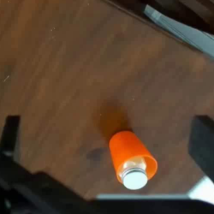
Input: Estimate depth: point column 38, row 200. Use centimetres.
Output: 8.5 cm
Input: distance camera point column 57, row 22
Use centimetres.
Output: 48.7 cm
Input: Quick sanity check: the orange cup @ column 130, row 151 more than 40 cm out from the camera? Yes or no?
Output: yes
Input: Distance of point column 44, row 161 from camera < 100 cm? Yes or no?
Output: yes
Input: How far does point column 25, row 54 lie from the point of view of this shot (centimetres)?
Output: 50.0 cm
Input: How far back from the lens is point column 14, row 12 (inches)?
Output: 17.9 in
